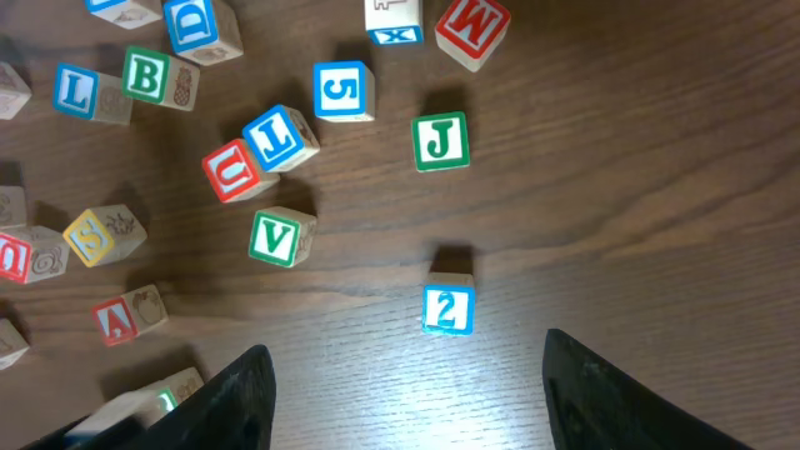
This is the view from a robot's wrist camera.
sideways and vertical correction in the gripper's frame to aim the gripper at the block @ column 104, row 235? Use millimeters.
left: 194 mm / down: 47 mm
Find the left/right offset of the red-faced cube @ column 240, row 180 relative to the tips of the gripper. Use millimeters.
left: 96 mm
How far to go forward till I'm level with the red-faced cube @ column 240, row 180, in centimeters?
16.2 cm
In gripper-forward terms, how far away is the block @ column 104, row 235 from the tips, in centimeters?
16.5 cm
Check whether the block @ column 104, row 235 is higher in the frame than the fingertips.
yes
